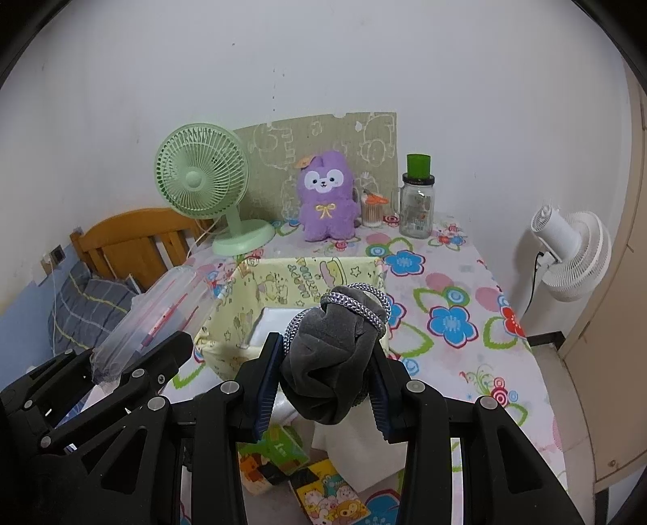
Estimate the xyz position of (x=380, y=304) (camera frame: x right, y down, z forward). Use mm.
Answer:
(25, 12, 104)

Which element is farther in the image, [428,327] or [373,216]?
[373,216]

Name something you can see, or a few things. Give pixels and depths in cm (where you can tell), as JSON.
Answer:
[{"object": "green lid", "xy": [418, 165], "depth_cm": 44.7}, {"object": "grey cloth pouch", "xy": [332, 355], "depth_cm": 8.6}, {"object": "white fan", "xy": [574, 250]}]

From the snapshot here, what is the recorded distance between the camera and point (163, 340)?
115mm

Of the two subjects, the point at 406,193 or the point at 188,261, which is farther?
the point at 188,261

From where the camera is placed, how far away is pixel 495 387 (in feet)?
0.761

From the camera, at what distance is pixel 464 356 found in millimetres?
280

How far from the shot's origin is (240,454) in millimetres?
192

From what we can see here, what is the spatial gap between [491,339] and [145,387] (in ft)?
1.262

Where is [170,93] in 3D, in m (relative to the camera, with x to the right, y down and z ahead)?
(-0.441, -0.535, 0.472)

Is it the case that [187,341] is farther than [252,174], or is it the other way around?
[252,174]

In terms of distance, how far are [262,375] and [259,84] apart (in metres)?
0.667

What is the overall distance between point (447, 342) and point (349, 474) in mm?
217

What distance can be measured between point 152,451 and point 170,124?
81.4cm

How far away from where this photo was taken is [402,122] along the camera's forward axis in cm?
50.6

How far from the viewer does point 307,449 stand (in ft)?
0.686

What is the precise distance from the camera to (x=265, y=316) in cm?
37.6

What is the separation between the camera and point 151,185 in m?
0.656
